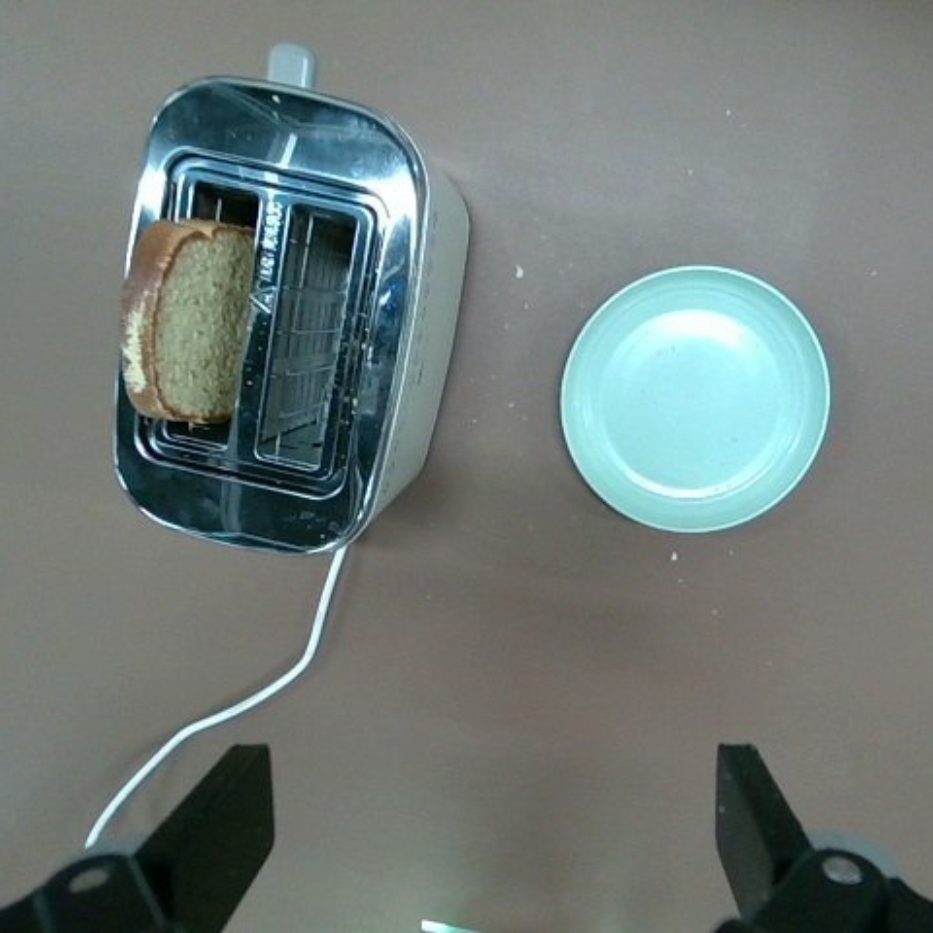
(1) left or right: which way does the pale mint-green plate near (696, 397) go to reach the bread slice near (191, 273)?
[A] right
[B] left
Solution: B
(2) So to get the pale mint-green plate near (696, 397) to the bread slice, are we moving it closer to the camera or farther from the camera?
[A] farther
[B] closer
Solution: B
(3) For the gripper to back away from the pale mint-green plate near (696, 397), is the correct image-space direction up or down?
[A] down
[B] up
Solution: A
